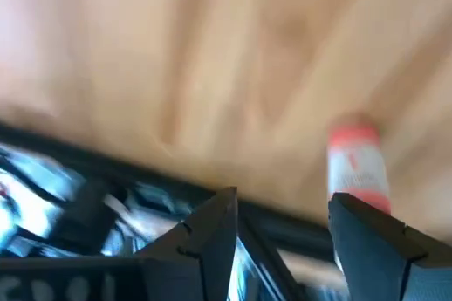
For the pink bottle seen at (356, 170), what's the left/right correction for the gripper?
Maybe 5.0 centimetres to the right.
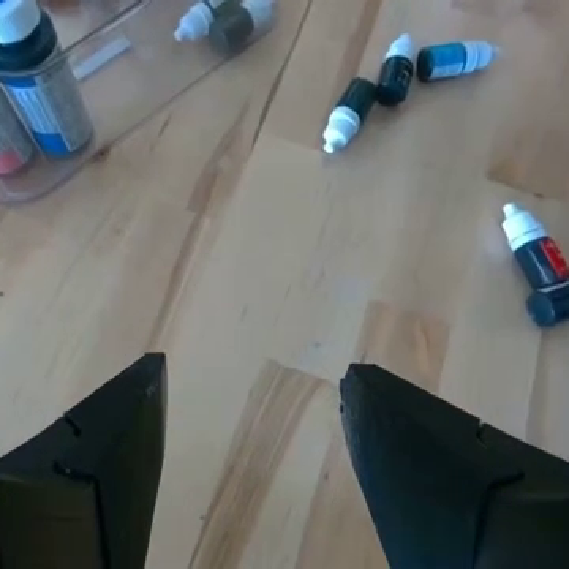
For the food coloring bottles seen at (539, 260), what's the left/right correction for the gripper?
Maybe 15.4 centimetres to the right.
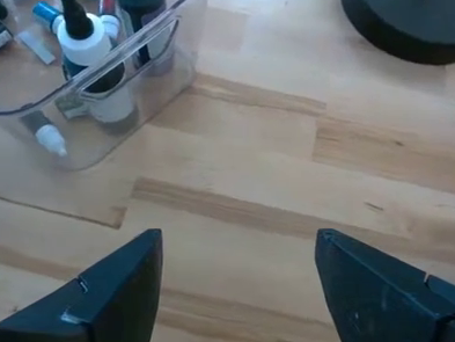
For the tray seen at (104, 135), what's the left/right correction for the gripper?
Maybe 9.7 centimetres to the left.
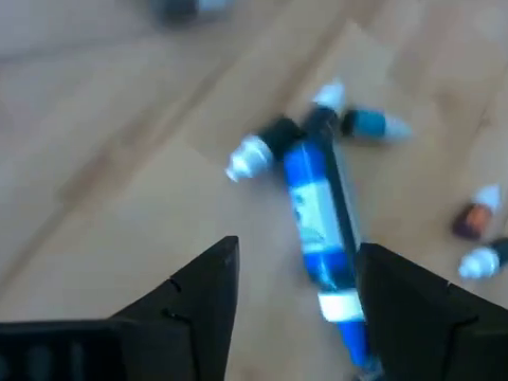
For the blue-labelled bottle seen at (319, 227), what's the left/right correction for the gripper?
Maybe 1.5 centimetres to the right.
